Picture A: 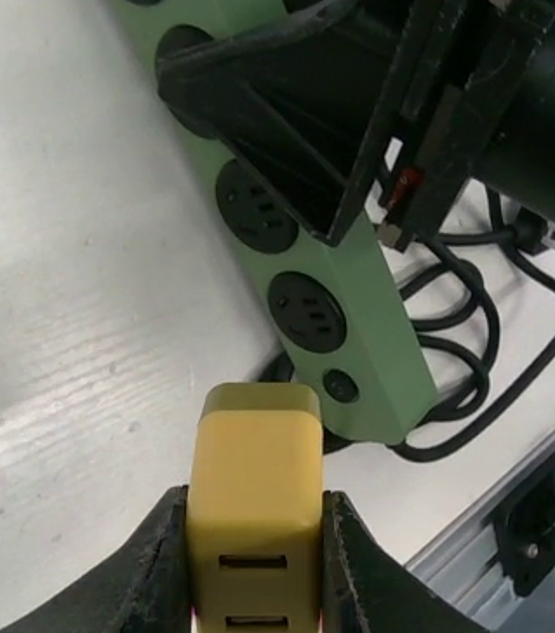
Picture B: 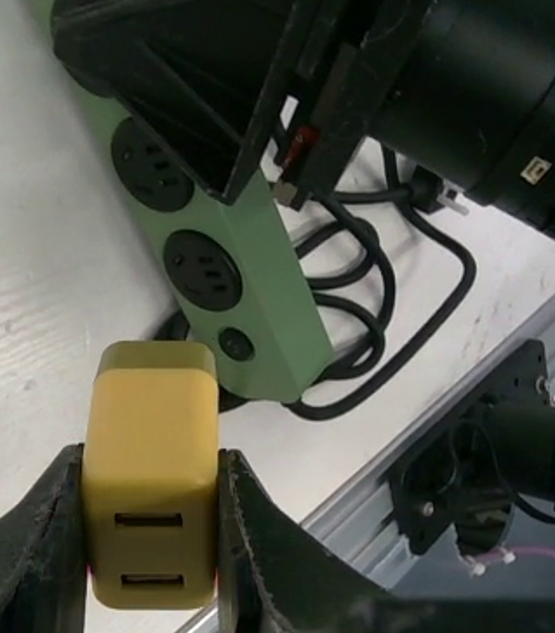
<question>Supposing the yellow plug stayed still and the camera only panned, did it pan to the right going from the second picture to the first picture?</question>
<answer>No</answer>
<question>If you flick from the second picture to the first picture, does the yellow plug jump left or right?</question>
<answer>Right</answer>
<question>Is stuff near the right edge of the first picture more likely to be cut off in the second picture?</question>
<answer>No</answer>
